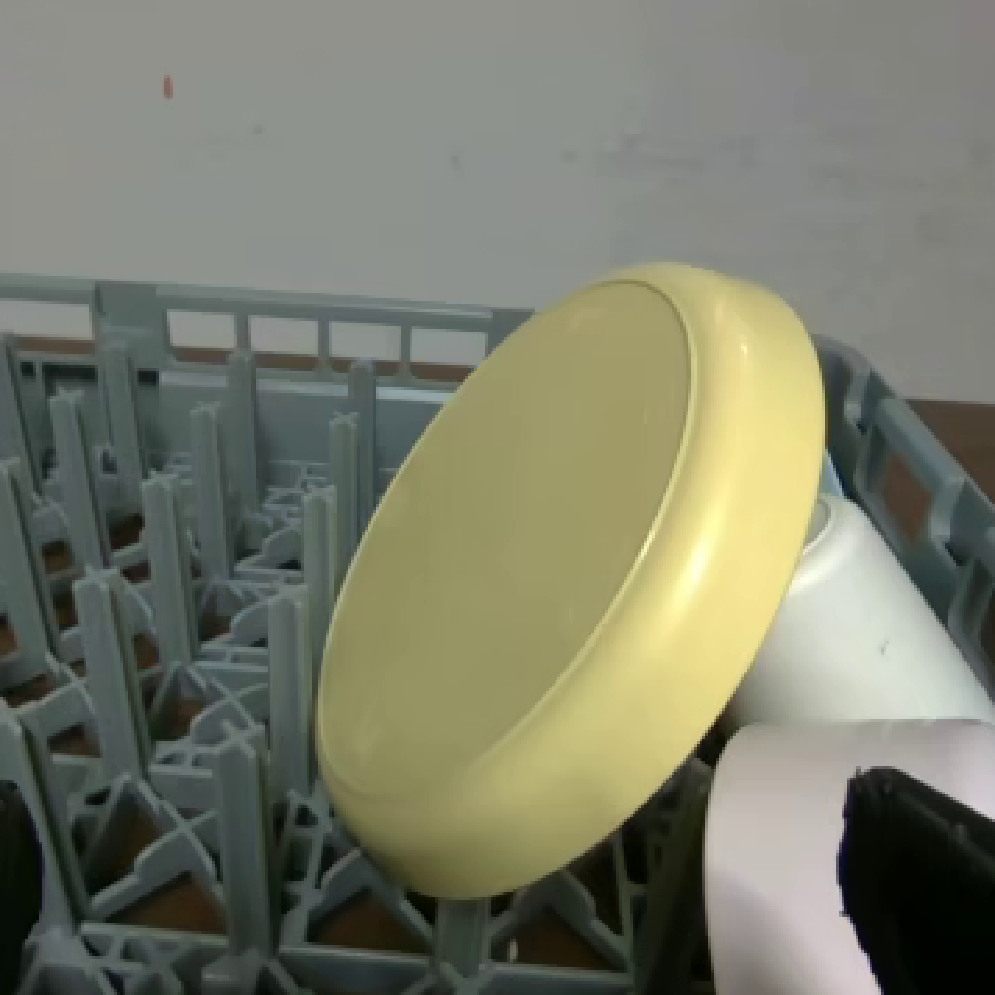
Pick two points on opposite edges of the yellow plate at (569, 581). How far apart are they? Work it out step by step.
Real size ~ 15.9 cm
Edge pixels: (413, 887), (718, 276)
Size in the image = sqrt((718 - 413)**2 + (887 - 276)**2) = 683 px
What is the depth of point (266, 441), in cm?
45.3
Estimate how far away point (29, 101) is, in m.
0.55
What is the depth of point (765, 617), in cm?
16.6
